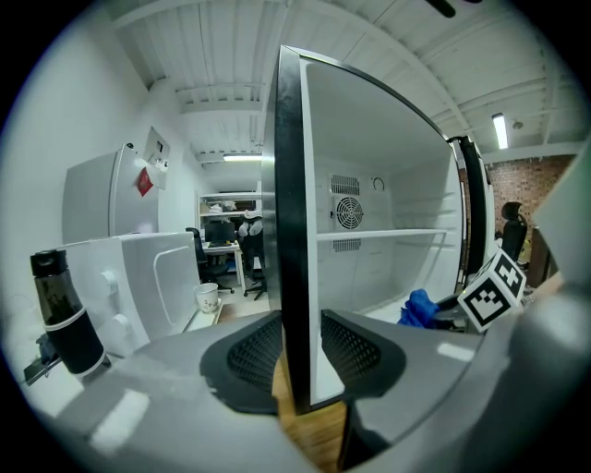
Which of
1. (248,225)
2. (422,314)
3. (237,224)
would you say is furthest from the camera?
(237,224)

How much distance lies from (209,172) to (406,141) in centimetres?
436.8

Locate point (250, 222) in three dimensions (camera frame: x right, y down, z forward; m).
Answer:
(-0.622, -0.225, 1.665)

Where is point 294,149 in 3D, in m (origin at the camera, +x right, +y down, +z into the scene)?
(-0.005, -0.065, 0.089)

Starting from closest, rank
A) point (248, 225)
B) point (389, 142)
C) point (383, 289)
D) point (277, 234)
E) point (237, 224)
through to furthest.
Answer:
point (277, 234), point (389, 142), point (383, 289), point (248, 225), point (237, 224)

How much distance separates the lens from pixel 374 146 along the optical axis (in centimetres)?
25.4

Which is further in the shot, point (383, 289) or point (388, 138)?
point (383, 289)

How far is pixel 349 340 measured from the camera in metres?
0.07

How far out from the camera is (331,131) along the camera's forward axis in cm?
21.4

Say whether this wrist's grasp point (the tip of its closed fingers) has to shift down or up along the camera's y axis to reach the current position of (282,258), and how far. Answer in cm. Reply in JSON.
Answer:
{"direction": "up", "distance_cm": 4.1}

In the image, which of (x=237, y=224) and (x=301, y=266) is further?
(x=237, y=224)

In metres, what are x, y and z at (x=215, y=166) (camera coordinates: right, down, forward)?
(-2.295, -1.985, 3.157)

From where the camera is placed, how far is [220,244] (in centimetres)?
268.8

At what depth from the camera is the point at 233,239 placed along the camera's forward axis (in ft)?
9.11

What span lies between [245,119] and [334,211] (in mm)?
2742

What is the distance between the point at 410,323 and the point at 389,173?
42.0 cm

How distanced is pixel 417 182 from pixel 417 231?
0.21m

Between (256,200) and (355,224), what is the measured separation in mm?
3489

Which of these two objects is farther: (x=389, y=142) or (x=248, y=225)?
(x=248, y=225)

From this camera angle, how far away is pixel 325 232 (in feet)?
1.09

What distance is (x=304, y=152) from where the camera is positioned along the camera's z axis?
0.343ft

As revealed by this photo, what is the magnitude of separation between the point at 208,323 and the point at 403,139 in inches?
25.52

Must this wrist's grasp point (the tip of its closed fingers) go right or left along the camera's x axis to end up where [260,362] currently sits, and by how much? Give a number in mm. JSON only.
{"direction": "left", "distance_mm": 33}

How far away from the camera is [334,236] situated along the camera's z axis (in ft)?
0.48

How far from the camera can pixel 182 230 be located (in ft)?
6.62

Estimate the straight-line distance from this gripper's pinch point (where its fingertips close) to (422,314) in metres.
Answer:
0.26

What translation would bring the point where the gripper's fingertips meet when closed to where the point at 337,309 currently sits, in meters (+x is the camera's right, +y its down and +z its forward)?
(0.094, 0.139, 0.250)
